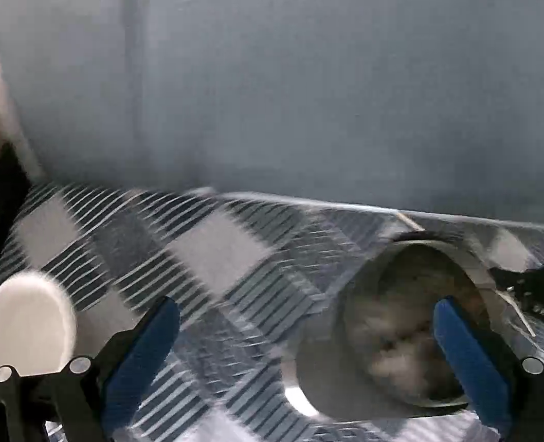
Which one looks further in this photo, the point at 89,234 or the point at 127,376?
the point at 89,234

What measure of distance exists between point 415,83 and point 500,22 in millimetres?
96

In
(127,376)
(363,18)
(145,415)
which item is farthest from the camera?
(145,415)

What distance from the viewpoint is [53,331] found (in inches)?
7.24

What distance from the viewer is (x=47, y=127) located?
0.278 m

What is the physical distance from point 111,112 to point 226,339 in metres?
0.239

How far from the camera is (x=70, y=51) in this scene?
20.9cm

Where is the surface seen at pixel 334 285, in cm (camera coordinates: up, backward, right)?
(-6.6, -31.6, 6.4)

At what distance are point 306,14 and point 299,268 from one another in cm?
23.5

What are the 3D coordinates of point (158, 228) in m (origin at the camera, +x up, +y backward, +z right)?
(-0.009, -0.319, -0.120)

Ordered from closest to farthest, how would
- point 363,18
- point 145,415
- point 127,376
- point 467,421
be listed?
point 127,376
point 363,18
point 145,415
point 467,421

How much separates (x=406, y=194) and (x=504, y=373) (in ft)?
1.063

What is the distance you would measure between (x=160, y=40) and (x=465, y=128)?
29.1 centimetres

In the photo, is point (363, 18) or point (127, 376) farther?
point (363, 18)

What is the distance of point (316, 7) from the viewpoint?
0.607 ft

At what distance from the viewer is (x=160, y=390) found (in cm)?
23.2

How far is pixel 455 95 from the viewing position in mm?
233

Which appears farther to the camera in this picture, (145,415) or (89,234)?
(89,234)

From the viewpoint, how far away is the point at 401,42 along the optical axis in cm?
20.0

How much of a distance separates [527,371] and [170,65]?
0.285 metres

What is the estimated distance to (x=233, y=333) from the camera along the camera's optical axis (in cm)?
27.2

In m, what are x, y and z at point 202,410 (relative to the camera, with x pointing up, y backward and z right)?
(-0.160, -0.229, -0.062)

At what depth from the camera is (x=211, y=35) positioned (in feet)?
0.682
